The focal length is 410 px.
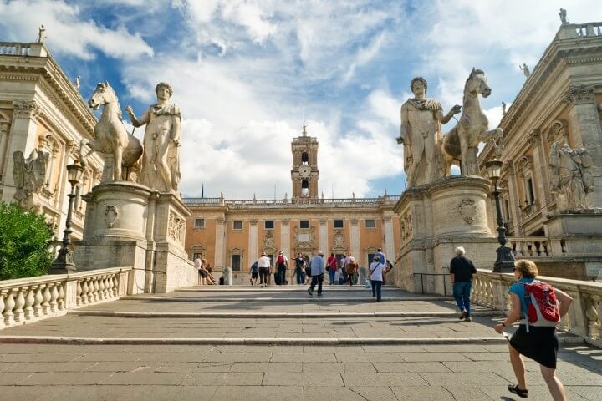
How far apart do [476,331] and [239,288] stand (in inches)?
372

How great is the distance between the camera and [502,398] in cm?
372

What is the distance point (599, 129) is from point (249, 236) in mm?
39425

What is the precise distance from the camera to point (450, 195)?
11.8 metres

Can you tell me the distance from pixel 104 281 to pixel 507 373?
9.29 metres

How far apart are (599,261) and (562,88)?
48.3 ft

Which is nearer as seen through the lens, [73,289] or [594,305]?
[594,305]

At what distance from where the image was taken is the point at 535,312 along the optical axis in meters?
3.76

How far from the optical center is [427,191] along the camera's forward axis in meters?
12.5

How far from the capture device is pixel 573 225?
14078 millimetres

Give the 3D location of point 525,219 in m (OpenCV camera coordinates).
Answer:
(16.18, 1.36, 29.61)

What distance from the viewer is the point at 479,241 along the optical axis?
11.1 metres

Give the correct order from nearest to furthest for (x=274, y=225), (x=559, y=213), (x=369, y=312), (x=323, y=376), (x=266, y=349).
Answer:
(x=323, y=376) → (x=266, y=349) → (x=369, y=312) → (x=559, y=213) → (x=274, y=225)

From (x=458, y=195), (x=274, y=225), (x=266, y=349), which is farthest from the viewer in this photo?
(x=274, y=225)

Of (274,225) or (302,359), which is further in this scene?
(274,225)

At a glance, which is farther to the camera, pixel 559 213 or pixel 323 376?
pixel 559 213

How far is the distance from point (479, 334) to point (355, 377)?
2.96m

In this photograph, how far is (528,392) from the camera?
379cm

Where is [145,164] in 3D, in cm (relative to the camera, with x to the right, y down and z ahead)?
(-522, -119, 1375)

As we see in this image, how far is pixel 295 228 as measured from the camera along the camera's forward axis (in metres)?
53.3

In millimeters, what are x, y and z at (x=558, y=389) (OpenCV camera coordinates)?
(2127, 1562, 3389)

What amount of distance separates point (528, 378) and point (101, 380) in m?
4.52

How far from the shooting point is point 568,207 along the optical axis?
1575 cm
